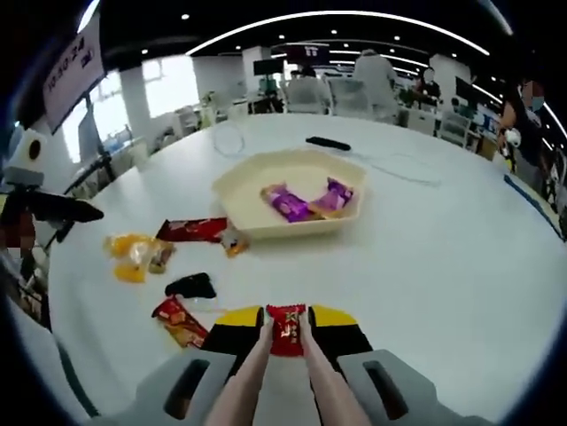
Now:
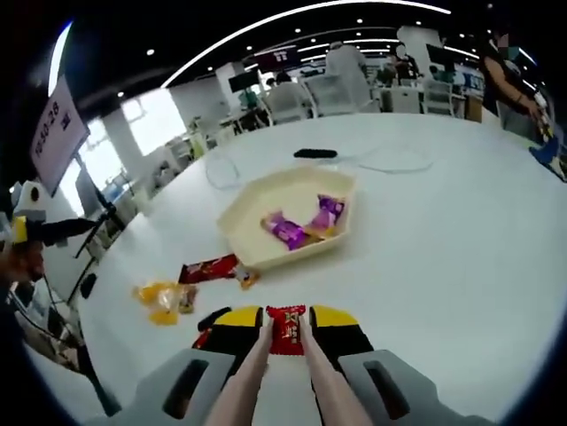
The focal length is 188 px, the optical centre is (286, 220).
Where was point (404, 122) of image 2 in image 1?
[419, 139]
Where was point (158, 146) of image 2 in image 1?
[167, 112]
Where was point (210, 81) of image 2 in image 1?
[234, 59]
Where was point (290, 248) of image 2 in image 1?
[289, 221]
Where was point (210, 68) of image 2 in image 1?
[238, 47]
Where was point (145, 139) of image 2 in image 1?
[157, 102]
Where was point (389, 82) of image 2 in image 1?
[410, 102]
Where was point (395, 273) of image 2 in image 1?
[398, 272]
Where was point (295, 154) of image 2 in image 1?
[307, 140]
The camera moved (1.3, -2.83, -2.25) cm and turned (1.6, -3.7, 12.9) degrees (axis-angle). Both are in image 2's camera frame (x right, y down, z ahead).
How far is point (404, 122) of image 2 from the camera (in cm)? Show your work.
Match in image 1: (419, 139)
Lens distortion: too large to triangulate
Depth ≈ 52.6 cm
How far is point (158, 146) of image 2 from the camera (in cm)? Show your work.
Match in image 1: (167, 112)
Lens distortion: too large to triangulate
Depth ≈ 370.4 cm
